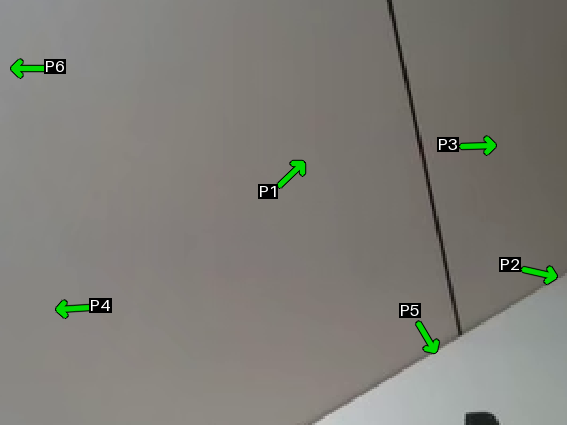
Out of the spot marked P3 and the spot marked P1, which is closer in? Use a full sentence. In this photo, of the spot marked P3 and the spot marked P1, the one closer to the camera is the spot marked P1.
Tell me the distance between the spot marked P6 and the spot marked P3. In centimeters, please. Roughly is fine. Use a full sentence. As the crow flies, the spot marked P6 to the spot marked P3 is 44cm.
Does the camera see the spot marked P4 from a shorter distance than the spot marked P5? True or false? true
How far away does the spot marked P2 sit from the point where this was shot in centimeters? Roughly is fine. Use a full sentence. Looking through the camera, the spot marked P2 is about 70cm away.
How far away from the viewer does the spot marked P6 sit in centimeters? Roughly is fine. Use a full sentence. The range from the camera to the spot marked P6 is 43cm.
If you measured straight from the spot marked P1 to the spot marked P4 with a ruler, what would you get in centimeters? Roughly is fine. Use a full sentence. Taking depth into account, the spot marked P1 and the spot marked P4 are 22cm apart.
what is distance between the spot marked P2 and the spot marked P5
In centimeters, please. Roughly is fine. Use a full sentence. Going straight from the spot marked P2 to the spot marked P5 covers 18cm.
